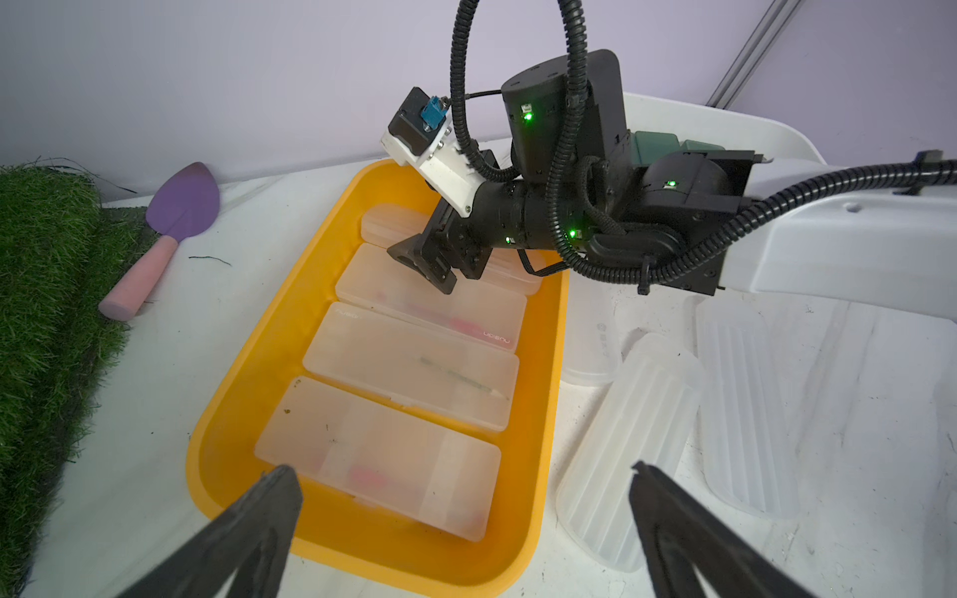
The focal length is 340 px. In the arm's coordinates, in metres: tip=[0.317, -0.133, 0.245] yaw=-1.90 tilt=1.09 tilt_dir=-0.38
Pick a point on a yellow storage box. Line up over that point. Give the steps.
Yellow storage box: at (243, 373)
Going straight down, the gripper lands at: (445, 526)
Offset right in the image ≈ -0.162 m
Offset up in the image ≈ 0.091 m
Image right, in the arm's axes = (cos(yaw), sin(yaw)) = (cos(-1.90), sin(-1.90)) = (-0.323, -0.946)
Image up, in the arm's axes = (-sin(yaw), cos(yaw)) = (0.946, -0.323)
Move = offset right · image right + offset up · image up = -0.162 · (-0.323, -0.946) + 0.091 · (0.946, -0.323) = (0.138, 0.124) m
New position = tip + move = (0.317, -0.133) + (0.138, 0.124) = (0.455, -0.009) m
Distance to move = √(0.138² + 0.124²) = 0.186 m
Lined up before the move (within 0.02 m)? 0.186 ≥ 0.02, so no
